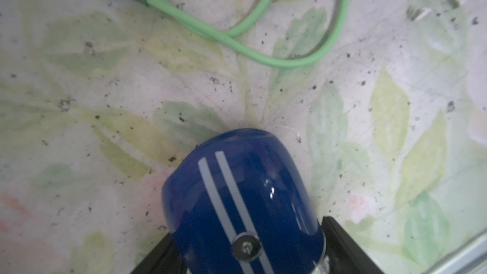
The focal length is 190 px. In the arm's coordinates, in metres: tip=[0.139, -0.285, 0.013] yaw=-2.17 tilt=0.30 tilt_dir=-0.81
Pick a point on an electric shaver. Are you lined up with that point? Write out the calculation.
Electric shaver: pixel (243, 210)
Going straight down, the gripper lands at: (258, 229)
Offset right in the picture ≈ -0.007 m
Offset up in the picture ≈ 0.027 m
Picture right, in the arm's axes = (cos(yaw), sin(yaw)) = (cos(-2.17), sin(-2.17)) = (-0.564, -0.826)
Picture up, in the arm's axes = (-sin(yaw), cos(yaw)) = (0.826, -0.564)
Move = offset right × picture right + offset up × picture up = -0.007 × (-0.564, -0.826) + 0.027 × (0.826, -0.564) = (0.026, -0.009) m
New position = tip + move = (0.139, -0.285) + (0.026, -0.009) = (0.165, -0.294) m
Distance to move = √(0.026² + (-0.009)²) = 0.028 m
Lined up (within 0.02 m)? 0.028 ≥ 0.02, so no
